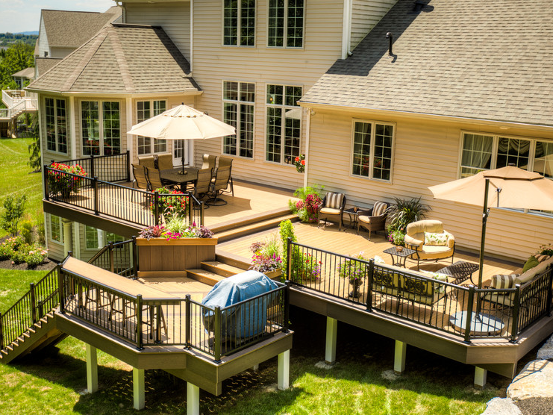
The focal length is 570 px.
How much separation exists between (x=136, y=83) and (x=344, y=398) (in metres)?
12.3

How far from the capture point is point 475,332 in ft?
29.5

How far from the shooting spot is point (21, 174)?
34000mm

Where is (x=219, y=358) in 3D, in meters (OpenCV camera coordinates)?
(-0.88, 2.33, 8.84)

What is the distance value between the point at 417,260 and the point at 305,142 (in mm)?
6143

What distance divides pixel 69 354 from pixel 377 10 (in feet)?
41.2

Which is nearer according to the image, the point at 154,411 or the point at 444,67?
the point at 154,411

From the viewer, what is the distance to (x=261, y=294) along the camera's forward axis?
937cm

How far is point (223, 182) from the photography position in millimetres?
15738

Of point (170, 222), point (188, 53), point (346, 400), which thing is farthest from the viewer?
point (188, 53)

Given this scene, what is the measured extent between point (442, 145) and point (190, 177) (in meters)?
6.61

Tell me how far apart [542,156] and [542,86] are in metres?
1.50

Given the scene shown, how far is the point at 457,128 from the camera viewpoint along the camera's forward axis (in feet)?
42.3

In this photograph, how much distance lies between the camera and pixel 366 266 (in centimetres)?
1030

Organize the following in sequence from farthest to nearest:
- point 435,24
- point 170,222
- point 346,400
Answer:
1. point 435,24
2. point 170,222
3. point 346,400

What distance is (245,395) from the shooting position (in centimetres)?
1017

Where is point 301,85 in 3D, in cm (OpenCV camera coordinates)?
(74, -364, 1692)

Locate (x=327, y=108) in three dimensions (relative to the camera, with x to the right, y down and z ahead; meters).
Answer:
(1.33, -2.58, 14.80)

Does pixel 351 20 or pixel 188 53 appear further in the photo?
pixel 188 53

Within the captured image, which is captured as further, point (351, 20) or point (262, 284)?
point (351, 20)

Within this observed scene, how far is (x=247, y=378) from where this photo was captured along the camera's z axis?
10852 mm

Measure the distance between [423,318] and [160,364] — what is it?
445 cm

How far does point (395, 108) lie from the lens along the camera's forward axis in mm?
13316
